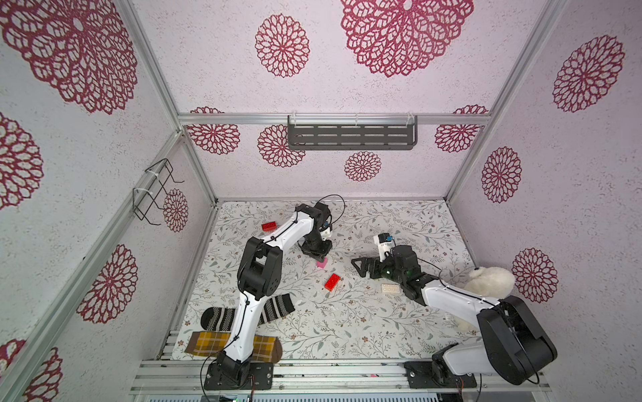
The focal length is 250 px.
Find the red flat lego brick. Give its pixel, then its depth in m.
(334, 279), 0.946 m
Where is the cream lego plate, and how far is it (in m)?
(385, 288), 0.924 m
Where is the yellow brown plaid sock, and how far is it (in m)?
(266, 349), 0.804 m
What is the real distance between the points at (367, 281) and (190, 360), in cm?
65.4
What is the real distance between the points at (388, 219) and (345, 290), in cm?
42.3
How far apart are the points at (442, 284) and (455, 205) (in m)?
0.783
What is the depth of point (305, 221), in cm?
71.0
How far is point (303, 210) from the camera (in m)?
0.749
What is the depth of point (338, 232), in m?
1.117
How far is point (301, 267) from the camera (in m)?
1.000
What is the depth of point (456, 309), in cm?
55.2
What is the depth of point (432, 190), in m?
1.254
